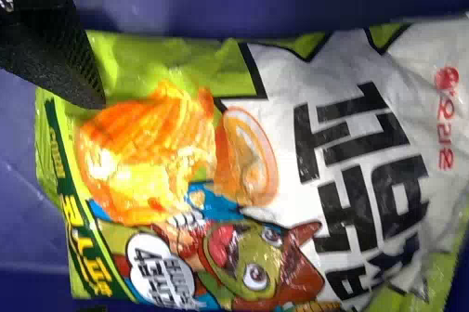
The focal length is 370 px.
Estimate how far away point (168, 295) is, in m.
0.20
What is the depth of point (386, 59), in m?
0.16
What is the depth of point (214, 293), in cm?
19.7
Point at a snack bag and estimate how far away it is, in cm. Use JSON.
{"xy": [297, 175], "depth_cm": 16.6}
